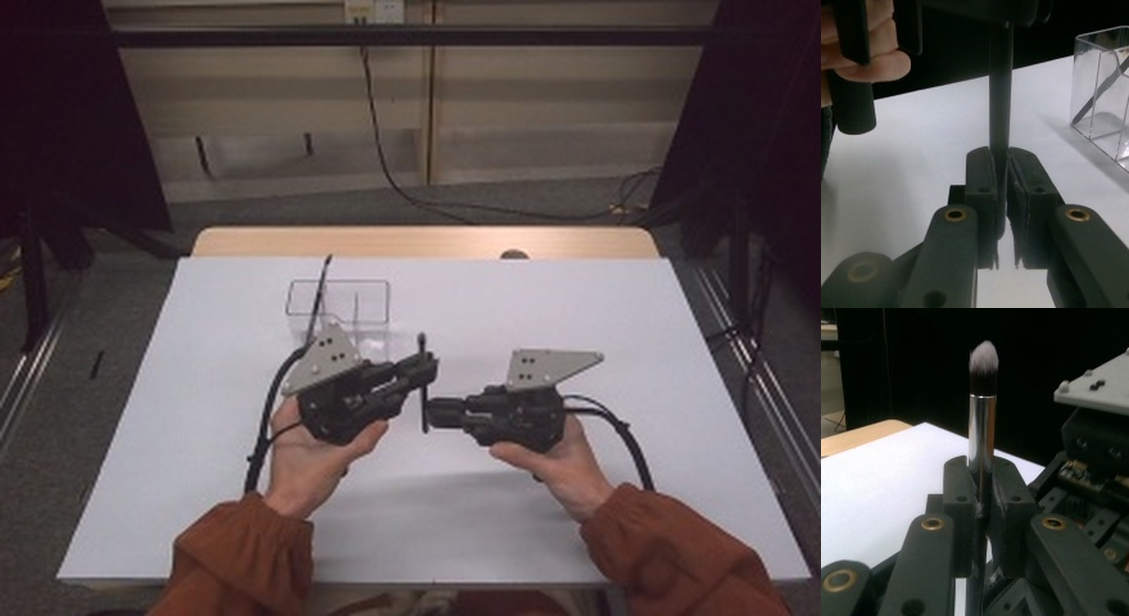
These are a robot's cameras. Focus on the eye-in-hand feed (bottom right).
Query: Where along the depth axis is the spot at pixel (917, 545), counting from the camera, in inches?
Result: 2.4 inches from the camera.
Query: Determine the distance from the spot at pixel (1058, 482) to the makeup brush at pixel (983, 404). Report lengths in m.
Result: Straight line: 0.118 metres.
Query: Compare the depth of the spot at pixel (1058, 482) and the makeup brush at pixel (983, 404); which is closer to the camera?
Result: The nearer one is the makeup brush at pixel (983, 404).
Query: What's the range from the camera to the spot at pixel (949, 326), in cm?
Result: Roughly 115.0 centimetres from the viewpoint.
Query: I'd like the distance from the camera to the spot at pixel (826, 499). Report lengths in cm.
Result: I'd estimate 34.0 centimetres.
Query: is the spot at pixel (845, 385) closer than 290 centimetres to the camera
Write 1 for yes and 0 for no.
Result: 1
